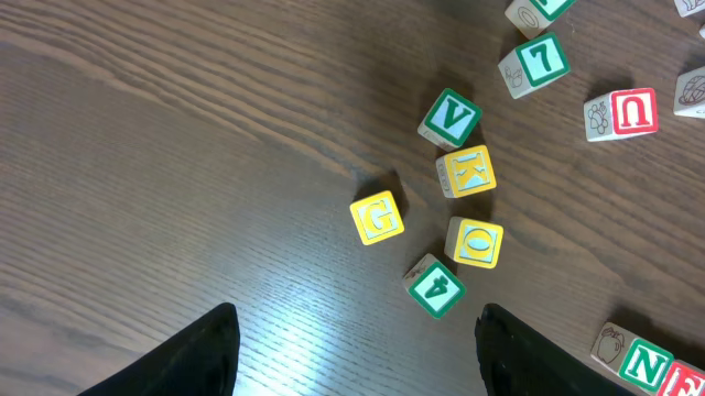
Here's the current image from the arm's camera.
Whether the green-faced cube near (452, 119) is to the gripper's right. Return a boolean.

True

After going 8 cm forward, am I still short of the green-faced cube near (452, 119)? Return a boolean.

True

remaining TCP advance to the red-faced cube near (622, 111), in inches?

6.7 in

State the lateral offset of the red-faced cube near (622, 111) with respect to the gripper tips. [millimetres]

181 mm to the right

